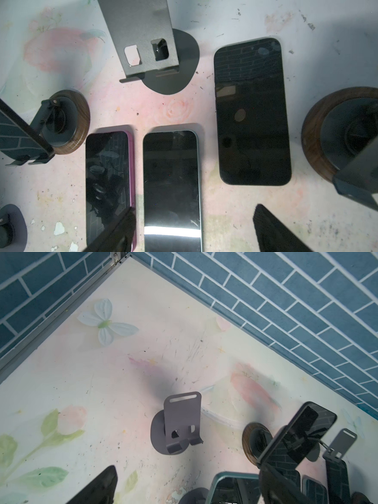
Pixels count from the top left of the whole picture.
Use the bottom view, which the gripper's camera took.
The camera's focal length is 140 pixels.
With respect to the gripper tips, the lateral displacement of the empty grey stand located at (x=179, y=423) is 1.0 cm to the left.
In this image, the wood-based phone stand located at (x=255, y=442) sits on the gripper's right.
The z-distance from the camera to the empty grey stand located at (x=179, y=423) is 22.3 cm.
Moving straight along its axis, the tool tip reaches the level of the wood-based phone stand located at (x=255, y=442) after 18.7 cm.
